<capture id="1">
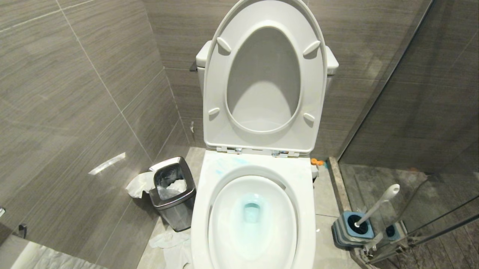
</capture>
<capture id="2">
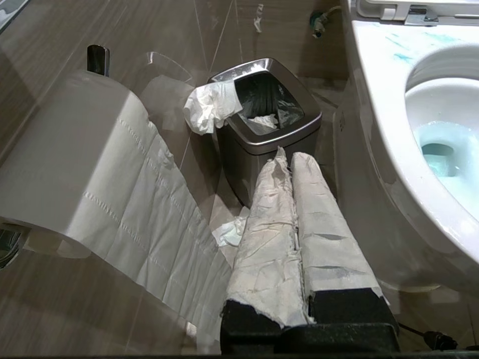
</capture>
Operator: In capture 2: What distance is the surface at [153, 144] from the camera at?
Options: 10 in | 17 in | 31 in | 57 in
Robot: 10 in
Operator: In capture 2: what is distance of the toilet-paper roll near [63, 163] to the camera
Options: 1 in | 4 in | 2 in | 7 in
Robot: 7 in
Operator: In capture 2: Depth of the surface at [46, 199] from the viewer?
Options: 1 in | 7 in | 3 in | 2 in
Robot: 7 in
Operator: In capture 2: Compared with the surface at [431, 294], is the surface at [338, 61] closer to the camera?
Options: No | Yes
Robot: No
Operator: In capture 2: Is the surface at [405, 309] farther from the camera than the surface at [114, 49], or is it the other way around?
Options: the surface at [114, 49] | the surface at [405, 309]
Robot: the surface at [405, 309]
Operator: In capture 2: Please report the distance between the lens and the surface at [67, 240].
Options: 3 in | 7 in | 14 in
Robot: 7 in
